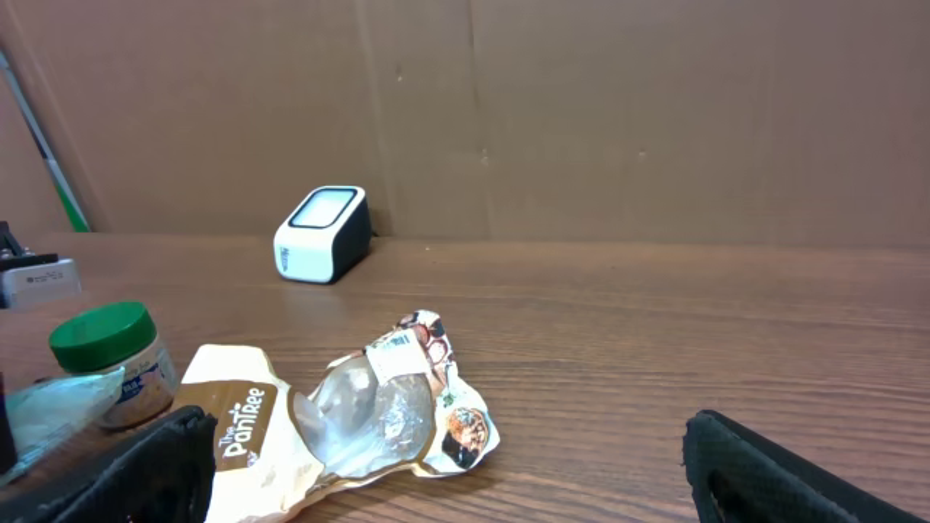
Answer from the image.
Which way should the end effector shift to line up with the jar @ <108, 339>, left or right?
(A) right (B) left
Answer: B
What's the forward offset of the jar @ <108, 339> from the fingertips along the tool axis?
(A) 65.0 inches (B) 17.0 inches (C) 8.7 inches (D) 33.2 inches
Answer: C
